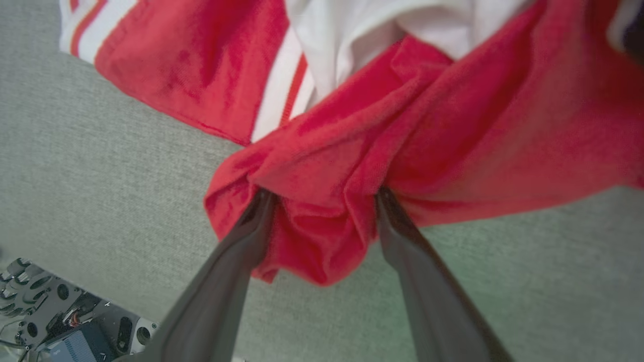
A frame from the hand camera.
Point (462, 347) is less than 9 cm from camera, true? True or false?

True.

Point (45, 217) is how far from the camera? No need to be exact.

About 14 cm.

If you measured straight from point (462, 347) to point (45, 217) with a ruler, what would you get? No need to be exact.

About 21 cm.

